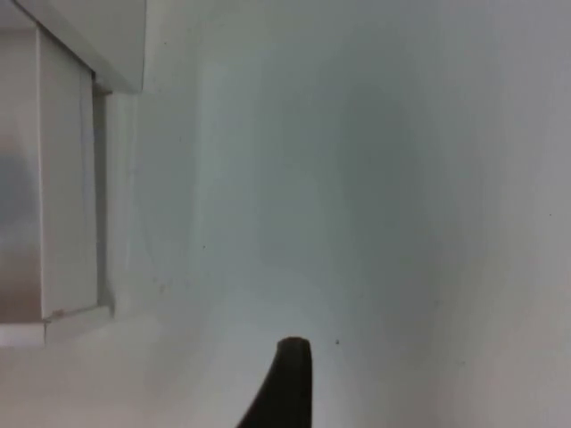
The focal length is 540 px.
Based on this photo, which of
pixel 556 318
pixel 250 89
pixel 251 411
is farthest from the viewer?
pixel 250 89

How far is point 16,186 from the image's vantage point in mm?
338

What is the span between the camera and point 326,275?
33.2 centimetres

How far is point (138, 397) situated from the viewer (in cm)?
33.4

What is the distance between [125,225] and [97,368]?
0.090m

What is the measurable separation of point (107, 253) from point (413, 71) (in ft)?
0.733

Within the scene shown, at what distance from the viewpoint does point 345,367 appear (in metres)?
0.325

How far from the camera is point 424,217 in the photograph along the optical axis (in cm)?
33.1

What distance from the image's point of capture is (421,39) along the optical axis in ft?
1.125

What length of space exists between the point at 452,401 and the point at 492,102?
18.1 cm

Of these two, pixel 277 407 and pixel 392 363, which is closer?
pixel 277 407

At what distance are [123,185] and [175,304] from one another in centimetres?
8.4

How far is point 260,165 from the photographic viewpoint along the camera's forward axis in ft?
1.125

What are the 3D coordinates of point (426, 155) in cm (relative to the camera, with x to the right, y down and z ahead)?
(8.7, -4.6, 33.5)

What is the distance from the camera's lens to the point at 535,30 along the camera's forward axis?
13.29 inches

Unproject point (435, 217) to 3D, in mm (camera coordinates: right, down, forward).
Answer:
(92, -8, 330)

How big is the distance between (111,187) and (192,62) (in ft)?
0.315

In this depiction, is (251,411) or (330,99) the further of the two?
(330,99)

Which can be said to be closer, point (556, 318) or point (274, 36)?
point (556, 318)

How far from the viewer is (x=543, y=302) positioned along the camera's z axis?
32.0cm

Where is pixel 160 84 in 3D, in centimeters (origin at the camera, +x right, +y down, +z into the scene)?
(-8.1, -9.4, 35.4)

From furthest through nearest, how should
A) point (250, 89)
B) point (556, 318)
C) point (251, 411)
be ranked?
point (250, 89) → point (556, 318) → point (251, 411)

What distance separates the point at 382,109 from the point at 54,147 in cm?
19.2
